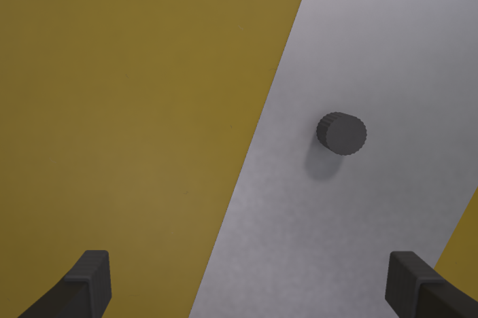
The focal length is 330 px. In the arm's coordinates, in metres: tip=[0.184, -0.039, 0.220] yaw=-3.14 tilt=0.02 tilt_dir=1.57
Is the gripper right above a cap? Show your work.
Cap: pixel (341, 133)
Where the gripper would land: (229, 146)
Offset right in the image ≈ 0.096 m
Offset up in the image ≈ 0.019 m
Image right, in the arm's axes = (cos(yaw), sin(yaw)) = (cos(-3.14), sin(-3.14)) = (-1.000, -0.002)
Image up, in the arm's axes = (-sin(yaw), cos(yaw)) = (0.002, -1.000)
Move = offset right * image right + offset up * image up = 0.096 * (-1.000, -0.002) + 0.019 * (0.002, -1.000) = (-0.096, -0.019) m
Target = tip + move = (0.184, -0.039) + (-0.096, -0.019) = (0.088, -0.058) m
Length of the move = sqrt((-0.096)^2 + (-0.019)^2) = 0.098 m
Lined up (within 0.02 m)? 0.098 >= 0.02, so no
